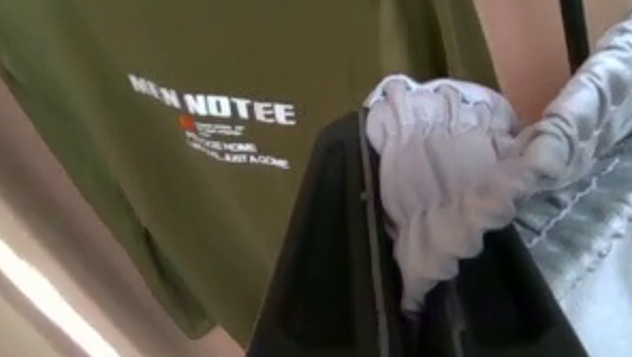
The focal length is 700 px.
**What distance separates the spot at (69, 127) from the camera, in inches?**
22.9 in

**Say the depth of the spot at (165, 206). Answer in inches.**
24.0 in

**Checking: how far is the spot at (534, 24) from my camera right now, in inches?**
36.4 in

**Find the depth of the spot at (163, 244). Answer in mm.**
659 mm

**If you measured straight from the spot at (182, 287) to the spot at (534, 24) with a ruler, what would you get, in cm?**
56.8 cm

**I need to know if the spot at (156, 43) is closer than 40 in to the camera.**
yes

